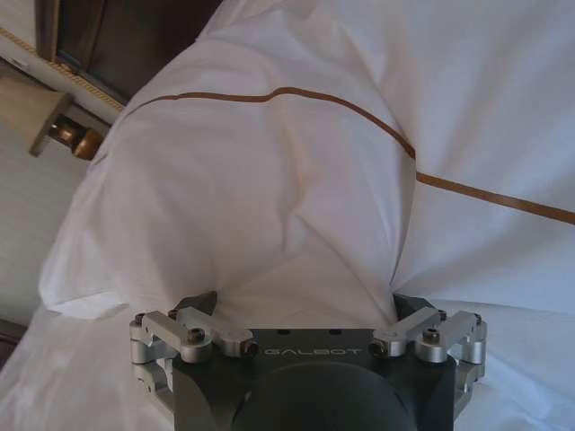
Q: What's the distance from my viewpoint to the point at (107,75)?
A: 167.8 centimeters
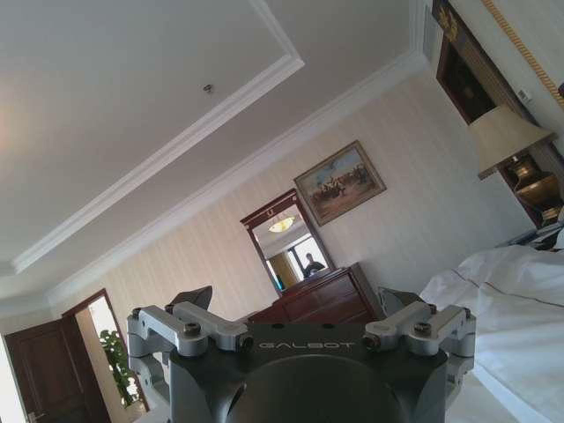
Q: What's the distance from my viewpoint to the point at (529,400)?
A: 43.9 centimeters
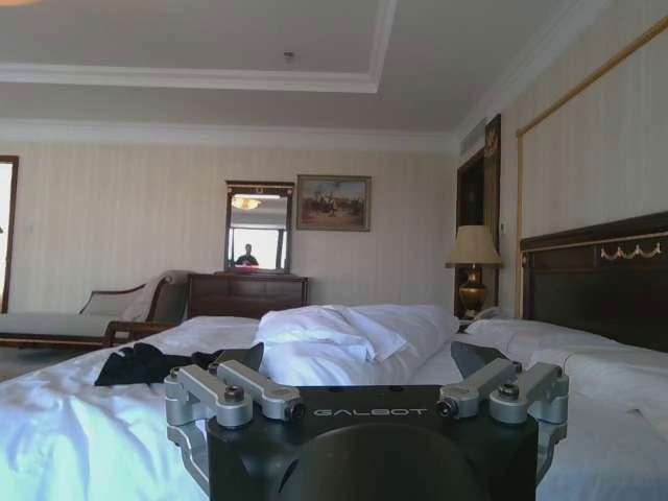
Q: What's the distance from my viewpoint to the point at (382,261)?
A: 443.0 centimeters
